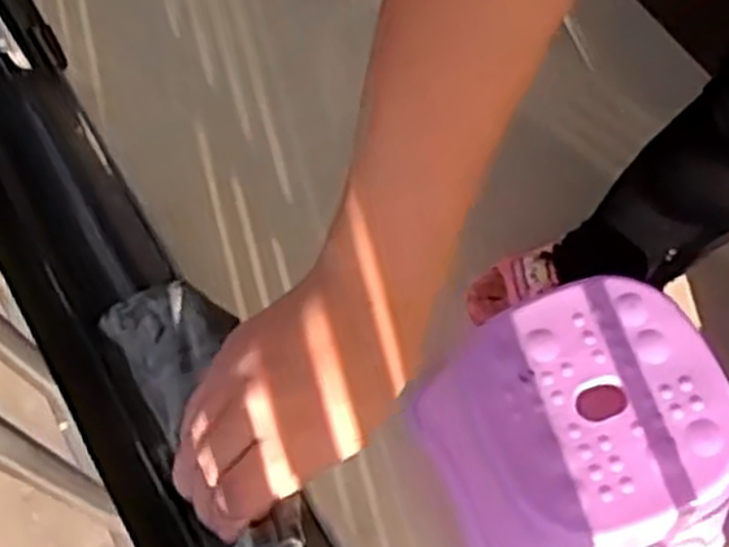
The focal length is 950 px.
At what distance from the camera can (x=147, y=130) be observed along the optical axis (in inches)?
50.19

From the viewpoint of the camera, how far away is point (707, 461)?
32.49 inches

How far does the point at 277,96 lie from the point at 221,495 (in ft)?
3.18

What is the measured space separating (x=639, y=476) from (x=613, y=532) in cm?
5.2

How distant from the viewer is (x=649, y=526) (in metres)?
0.82

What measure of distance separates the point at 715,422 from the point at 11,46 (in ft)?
2.12

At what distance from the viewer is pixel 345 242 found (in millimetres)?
397

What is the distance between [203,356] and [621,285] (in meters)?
0.54

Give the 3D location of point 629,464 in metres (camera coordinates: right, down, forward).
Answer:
(0.228, 0.164, 0.829)

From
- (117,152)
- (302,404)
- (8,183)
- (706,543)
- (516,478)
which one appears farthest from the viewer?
(117,152)

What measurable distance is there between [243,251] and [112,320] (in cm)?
81.4

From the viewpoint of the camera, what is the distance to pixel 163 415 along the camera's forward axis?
1.533 feet

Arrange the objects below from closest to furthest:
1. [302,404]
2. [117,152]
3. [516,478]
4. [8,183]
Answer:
[302,404]
[8,183]
[516,478]
[117,152]

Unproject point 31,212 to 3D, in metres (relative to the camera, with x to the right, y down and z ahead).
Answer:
(-0.182, -0.034, 0.524)

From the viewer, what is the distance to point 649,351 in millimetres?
871

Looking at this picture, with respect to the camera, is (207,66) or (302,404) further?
(207,66)

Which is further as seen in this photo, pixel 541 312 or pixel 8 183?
pixel 541 312

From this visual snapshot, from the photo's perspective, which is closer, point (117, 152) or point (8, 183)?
point (8, 183)

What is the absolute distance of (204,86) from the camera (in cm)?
132.7

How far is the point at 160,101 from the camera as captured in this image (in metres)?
1.30

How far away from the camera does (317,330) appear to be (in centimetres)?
39.8

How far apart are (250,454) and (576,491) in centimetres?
48.9

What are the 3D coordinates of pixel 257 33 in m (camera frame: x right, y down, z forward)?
(-0.154, -0.346, 1.356)
